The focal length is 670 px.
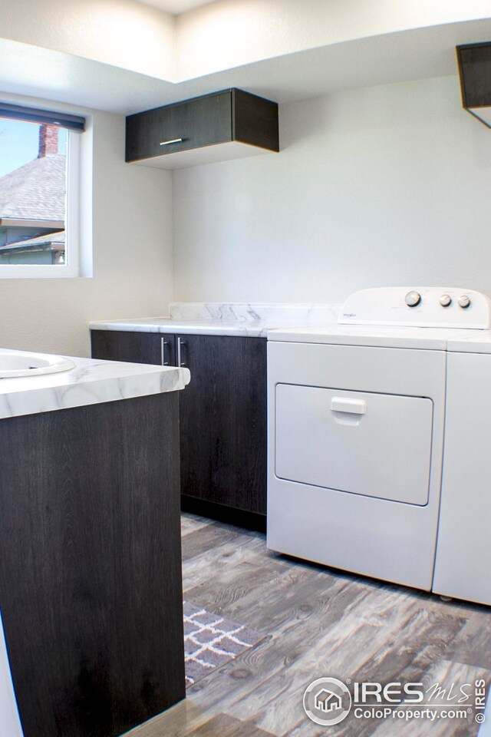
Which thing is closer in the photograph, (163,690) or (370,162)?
(163,690)

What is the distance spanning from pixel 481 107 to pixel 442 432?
1.15m

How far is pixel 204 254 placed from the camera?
3643mm

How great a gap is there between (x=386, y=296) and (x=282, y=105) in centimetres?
115

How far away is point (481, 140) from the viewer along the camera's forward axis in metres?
2.63

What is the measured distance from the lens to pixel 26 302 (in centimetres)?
315

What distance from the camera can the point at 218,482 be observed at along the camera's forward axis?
290 cm

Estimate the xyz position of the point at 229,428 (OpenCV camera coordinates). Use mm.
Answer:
(-70, 254, 2836)

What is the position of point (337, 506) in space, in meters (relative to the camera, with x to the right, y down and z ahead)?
(0.33, 0.49, 2.37)

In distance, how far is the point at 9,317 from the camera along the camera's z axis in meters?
3.09

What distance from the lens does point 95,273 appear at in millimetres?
3416

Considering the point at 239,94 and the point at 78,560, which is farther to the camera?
the point at 239,94

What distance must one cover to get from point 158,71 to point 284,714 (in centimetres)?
244

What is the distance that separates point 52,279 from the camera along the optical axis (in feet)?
10.6

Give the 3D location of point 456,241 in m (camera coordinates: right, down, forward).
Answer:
(0.86, -0.52, 2.73)

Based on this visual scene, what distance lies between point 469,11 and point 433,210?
0.80m

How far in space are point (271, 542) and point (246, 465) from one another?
355mm

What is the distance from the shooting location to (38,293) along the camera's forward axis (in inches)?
126

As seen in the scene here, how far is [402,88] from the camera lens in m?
2.84

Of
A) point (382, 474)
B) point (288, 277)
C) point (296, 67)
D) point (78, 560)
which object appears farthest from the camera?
point (288, 277)

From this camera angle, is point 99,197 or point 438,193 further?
point 99,197

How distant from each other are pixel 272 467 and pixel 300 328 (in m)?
0.55

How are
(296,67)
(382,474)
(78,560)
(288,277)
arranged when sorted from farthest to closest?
1. (288,277)
2. (296,67)
3. (382,474)
4. (78,560)
